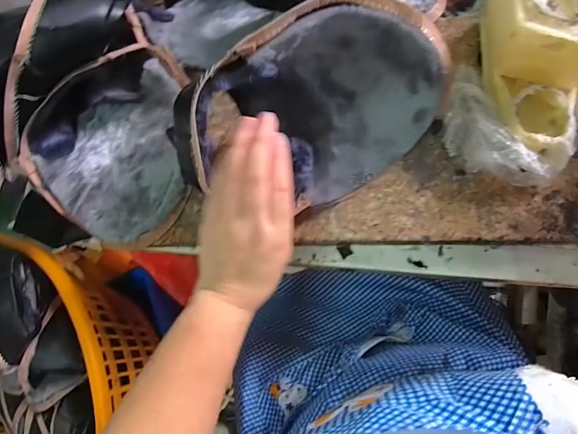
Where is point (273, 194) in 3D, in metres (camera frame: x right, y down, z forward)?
(-0.012, -0.017, 0.289)

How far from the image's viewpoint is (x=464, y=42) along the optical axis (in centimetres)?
43.0

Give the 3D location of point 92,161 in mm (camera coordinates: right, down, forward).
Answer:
(-251, -74, 454)

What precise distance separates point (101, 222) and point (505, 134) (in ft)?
1.530

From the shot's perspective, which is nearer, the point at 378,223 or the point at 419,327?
the point at 378,223

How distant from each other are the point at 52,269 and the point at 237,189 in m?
0.389

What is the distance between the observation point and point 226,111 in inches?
18.54

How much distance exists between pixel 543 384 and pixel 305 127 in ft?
1.034

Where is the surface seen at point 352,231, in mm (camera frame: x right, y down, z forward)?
(65, 15, 398)

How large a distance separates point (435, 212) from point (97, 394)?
1.512ft

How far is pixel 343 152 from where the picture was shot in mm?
396

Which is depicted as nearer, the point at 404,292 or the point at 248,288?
the point at 248,288

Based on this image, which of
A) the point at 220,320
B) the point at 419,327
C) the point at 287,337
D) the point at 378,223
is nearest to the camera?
the point at 220,320

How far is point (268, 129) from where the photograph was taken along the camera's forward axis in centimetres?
28.6

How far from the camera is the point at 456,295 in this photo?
1.664ft

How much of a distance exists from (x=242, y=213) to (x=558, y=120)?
0.341 meters

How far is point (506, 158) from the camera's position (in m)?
0.345

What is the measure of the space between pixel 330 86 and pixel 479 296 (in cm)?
36.8

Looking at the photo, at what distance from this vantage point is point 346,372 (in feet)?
1.420

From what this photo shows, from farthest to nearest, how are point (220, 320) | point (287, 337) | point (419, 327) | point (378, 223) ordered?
point (287, 337) → point (419, 327) → point (378, 223) → point (220, 320)

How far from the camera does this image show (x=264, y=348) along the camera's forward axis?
55.7cm

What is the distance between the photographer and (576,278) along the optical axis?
0.360 metres
